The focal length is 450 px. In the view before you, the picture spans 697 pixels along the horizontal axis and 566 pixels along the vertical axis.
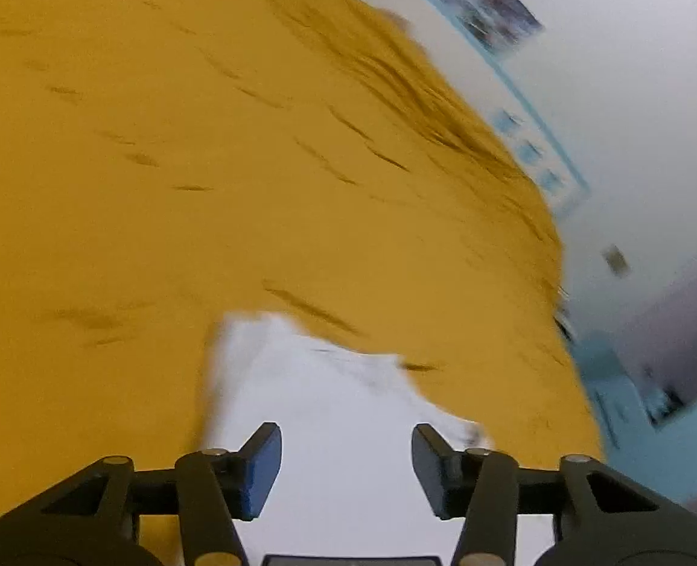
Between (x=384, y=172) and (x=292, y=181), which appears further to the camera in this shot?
(x=384, y=172)

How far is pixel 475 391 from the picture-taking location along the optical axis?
625 mm

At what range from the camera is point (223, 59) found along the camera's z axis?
2.226ft

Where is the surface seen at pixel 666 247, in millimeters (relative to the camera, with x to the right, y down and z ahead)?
(1660, -234, 1933)

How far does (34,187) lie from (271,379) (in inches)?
9.00

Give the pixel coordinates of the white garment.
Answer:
(349, 400)

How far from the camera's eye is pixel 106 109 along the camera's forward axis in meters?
0.380

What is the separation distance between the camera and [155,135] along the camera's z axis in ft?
1.382

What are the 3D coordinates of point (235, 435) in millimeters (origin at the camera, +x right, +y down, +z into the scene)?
(-70, 93, 260)

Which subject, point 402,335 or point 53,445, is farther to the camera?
point 402,335

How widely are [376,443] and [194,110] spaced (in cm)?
44.3

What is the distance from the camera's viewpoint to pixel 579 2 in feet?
5.062

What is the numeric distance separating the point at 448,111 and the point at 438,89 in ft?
0.325

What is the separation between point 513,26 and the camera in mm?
1664

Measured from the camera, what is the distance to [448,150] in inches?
62.14

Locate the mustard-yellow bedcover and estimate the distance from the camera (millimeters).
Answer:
(138, 165), 369 millimeters

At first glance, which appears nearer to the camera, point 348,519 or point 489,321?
point 348,519

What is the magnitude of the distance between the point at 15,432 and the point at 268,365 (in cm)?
18.8

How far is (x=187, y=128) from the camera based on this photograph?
1.576 feet
